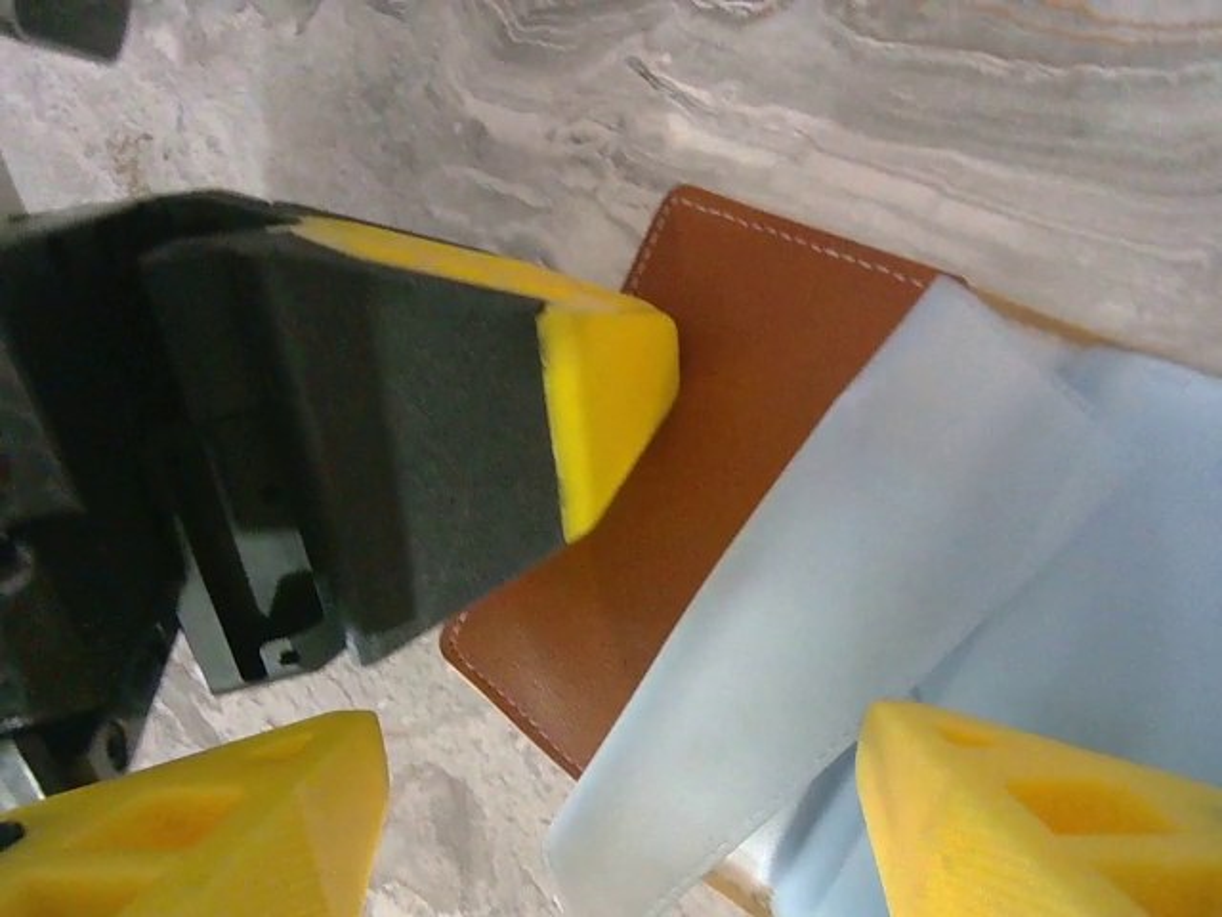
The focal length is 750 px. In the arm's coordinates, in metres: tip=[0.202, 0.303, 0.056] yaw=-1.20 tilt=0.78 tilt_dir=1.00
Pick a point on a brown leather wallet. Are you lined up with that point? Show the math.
Brown leather wallet: at (783, 306)
Spot straight below the gripper: (721, 703)
Error right in the image ≈ 0.013 m
Error up in the image ≈ 0.066 m
Image right, in the arm's axes = (cos(yaw), sin(yaw)) = (cos(-1.20), sin(-1.20)) = (0.362, -0.932)
Image up, in the arm's axes = (-sin(yaw), cos(yaw)) = (0.932, 0.362)
Move = error right · image right + error up · image up = 0.013 · (0.362, -0.932) + 0.066 · (0.932, 0.362) = (0.066, 0.012) m
New position = tip + move = (0.202, 0.303) + (0.066, 0.012) = (0.268, 0.315) m
Distance to move = √(0.066² + 0.012²) = 0.067 m
Lined up (within 0.02 m)? 0.067 ≥ 0.02, so no
